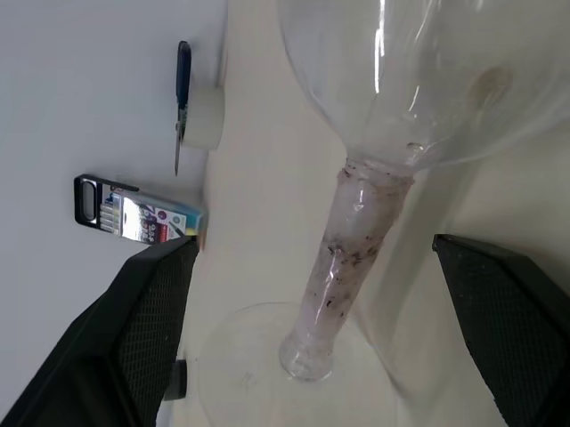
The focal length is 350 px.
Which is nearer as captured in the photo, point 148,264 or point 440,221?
point 148,264

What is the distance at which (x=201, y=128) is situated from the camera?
0.433 metres

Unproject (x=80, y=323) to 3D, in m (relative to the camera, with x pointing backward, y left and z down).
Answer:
(-0.061, 0.035, 0.019)

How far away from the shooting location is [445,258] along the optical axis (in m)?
0.090

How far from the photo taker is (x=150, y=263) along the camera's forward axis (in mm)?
73

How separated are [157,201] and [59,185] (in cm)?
18.8

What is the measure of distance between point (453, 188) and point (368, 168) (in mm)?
31

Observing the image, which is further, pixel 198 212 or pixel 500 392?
pixel 198 212

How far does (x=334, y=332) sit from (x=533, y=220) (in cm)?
6.6

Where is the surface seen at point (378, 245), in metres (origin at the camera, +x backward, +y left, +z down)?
(-0.099, -0.028, 0.009)

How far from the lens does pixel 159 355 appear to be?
0.232ft

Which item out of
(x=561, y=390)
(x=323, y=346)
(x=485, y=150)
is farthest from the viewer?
(x=323, y=346)

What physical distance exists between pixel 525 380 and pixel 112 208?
548 millimetres

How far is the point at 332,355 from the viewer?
133 millimetres

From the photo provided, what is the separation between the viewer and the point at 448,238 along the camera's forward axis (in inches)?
3.61

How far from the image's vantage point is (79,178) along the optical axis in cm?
52.7

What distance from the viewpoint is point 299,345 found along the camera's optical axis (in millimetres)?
120

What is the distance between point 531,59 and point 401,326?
0.087m

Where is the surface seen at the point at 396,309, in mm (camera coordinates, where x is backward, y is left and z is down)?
(-123, -41, 34)

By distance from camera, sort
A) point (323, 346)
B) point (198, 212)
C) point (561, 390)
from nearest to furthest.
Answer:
point (561, 390) → point (323, 346) → point (198, 212)

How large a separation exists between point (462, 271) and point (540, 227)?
0.020m

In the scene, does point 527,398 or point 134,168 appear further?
point 134,168

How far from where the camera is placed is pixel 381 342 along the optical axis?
0.132 meters
